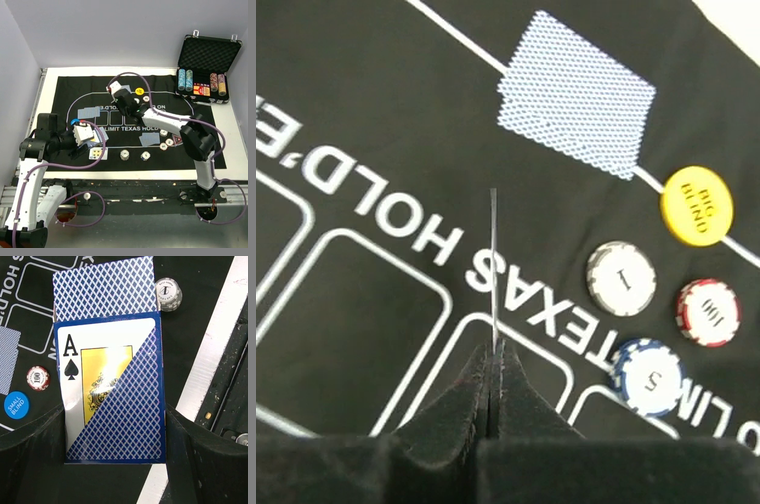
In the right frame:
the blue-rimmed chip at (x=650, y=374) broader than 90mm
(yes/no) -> No
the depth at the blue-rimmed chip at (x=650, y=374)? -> 264mm
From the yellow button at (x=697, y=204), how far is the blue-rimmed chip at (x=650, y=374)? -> 112mm
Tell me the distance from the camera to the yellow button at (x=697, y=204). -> 296mm
